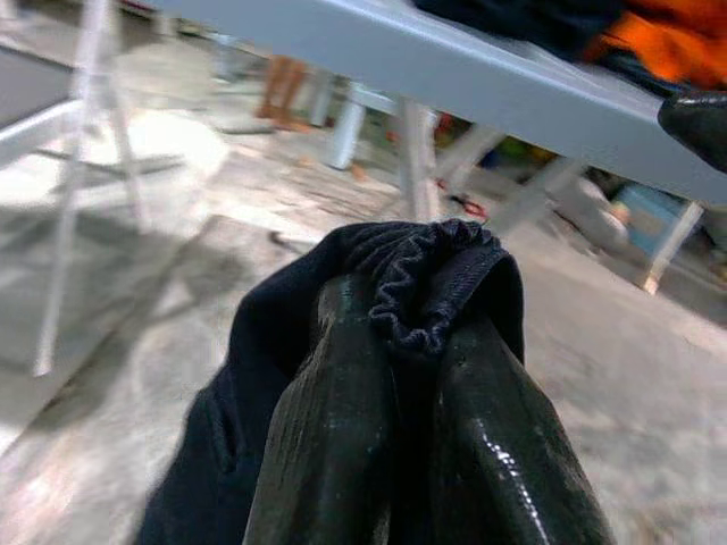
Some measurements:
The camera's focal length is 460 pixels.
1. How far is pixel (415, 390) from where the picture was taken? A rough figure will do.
3 in
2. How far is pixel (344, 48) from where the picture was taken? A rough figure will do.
11 in
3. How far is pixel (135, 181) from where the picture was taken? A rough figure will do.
41 in
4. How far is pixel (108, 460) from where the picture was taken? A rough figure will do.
29 in
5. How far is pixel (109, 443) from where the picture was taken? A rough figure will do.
30 in
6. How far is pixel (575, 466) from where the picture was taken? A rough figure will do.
2 in
